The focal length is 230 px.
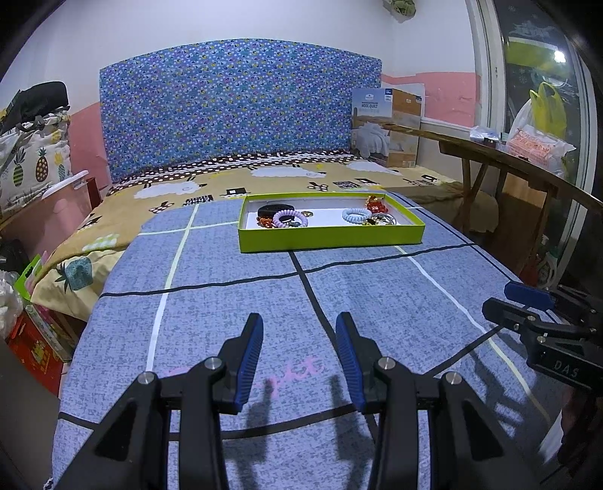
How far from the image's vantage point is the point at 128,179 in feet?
3.511

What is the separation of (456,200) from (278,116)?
114.5 cm

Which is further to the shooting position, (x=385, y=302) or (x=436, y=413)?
(x=385, y=302)

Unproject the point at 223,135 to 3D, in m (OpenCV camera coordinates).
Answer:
(-0.461, -0.760, 1.231)

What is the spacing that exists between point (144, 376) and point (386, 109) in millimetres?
1504

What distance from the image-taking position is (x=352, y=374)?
0.267 ft

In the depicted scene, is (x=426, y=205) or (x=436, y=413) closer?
(x=436, y=413)

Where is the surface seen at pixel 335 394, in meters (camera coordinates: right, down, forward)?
(0.025, 0.094, 0.141)

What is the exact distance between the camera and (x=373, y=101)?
45.46 inches

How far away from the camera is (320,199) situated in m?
0.434

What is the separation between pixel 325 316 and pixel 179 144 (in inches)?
55.93

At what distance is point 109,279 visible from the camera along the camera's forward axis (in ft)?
0.774

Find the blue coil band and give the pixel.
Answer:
(356, 216)

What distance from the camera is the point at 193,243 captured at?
0.326 metres

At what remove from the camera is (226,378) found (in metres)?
0.071

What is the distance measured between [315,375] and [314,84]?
1642 millimetres

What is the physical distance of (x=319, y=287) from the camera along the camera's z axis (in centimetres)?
24.5

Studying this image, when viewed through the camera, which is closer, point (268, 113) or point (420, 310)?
point (420, 310)
